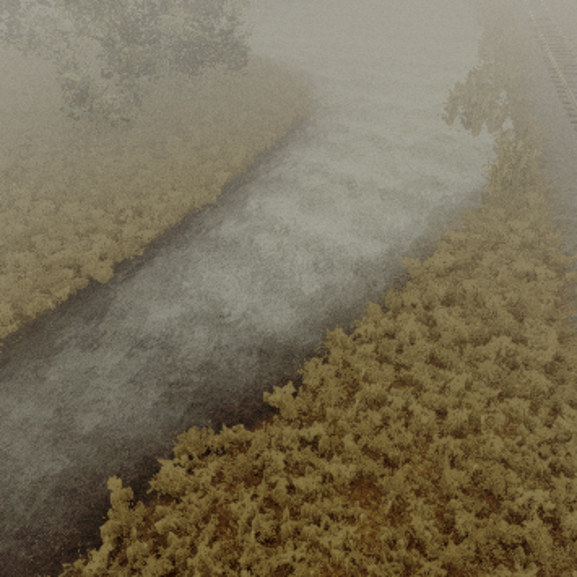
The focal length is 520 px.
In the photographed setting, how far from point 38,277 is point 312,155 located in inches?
512

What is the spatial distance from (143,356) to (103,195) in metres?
8.94

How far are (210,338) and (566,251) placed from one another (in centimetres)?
1089

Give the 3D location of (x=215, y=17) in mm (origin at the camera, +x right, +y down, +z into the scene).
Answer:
(-3658, -13601, 24456)

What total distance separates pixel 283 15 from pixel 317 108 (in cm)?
3298

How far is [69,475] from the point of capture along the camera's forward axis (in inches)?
428

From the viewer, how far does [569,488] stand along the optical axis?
33.7 ft

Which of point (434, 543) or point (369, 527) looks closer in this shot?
point (434, 543)

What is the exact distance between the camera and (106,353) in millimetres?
13570

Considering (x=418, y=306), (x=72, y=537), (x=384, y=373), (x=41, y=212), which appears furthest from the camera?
(x=41, y=212)

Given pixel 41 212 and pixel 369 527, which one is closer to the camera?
pixel 369 527

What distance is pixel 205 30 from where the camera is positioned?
2370 cm

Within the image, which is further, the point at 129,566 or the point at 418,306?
the point at 418,306

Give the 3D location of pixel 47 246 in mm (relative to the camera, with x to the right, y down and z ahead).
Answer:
(-7909, -1450, 16817)

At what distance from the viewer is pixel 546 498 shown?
9719mm

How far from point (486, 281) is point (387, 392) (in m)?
5.35

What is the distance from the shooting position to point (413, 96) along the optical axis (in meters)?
30.3

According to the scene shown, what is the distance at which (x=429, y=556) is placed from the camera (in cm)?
930

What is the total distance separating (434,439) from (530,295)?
6.43 metres

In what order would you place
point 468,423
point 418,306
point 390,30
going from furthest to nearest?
point 390,30 > point 418,306 > point 468,423

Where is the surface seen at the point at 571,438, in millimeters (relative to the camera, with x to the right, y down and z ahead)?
(5718, 2947, 11147)

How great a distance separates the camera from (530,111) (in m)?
25.9
